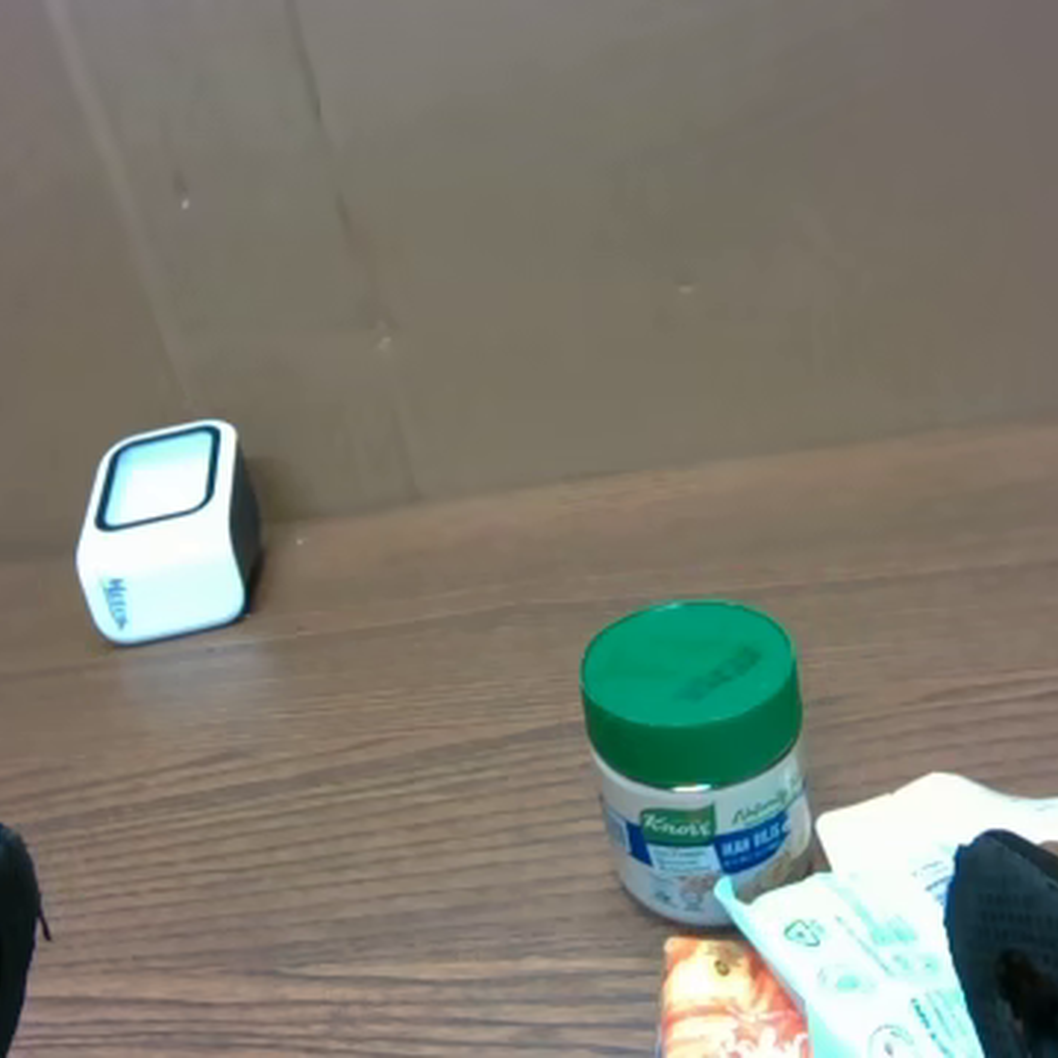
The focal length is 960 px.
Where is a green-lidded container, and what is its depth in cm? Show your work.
Location: (689, 671)
Edges: (679, 602), (719, 920)
Span in pixels = √((719 - 679)² + (920 - 602)²) = 321 px
Real span ≈ 9.7 cm
Distance from the camera = focal length · real span / span in pixels = 960 · 9.7 / 321 = 29.0 cm
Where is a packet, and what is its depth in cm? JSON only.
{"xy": [844, 930], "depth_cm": 24.0}
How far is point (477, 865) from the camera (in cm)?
34.0
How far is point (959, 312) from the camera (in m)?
0.547
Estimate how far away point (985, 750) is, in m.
0.339
